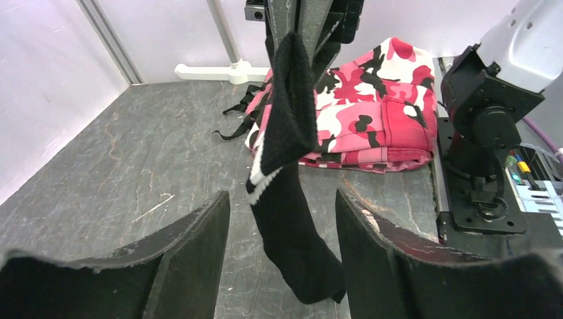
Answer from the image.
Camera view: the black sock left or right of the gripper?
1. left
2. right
2
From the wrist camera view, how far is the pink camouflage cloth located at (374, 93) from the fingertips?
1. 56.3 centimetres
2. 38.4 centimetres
2
